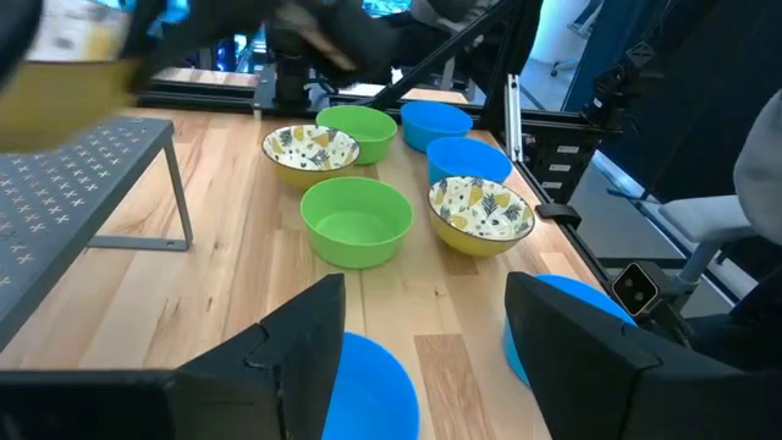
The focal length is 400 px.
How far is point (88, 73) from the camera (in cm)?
17.1
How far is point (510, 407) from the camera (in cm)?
33.1
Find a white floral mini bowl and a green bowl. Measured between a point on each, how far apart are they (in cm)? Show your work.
White floral mini bowl: pixel (482, 215), depth ≈ 49.9 cm
Green bowl: pixel (357, 212), depth ≈ 48.0 cm
Offset across the image ≈ 15.5 cm
Depth offset = 49.9 - 48.0 = 1.9 cm
Total distance = √(offset across the image² + depth offset²) = √(15.5² + 1.9²) = 15.6 cm
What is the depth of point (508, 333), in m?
0.38
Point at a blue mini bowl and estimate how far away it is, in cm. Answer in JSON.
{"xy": [373, 407], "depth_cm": 30.7}
